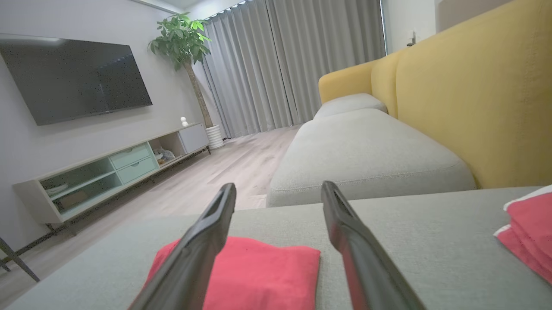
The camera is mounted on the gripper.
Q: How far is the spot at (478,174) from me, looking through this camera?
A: Close to 0.51 metres.
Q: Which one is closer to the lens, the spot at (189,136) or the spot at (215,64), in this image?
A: Should be the spot at (189,136).
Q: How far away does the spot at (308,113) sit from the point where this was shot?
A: It's about 3.54 metres away.
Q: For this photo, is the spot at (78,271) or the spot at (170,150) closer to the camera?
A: It looks like the spot at (78,271) is nearer.
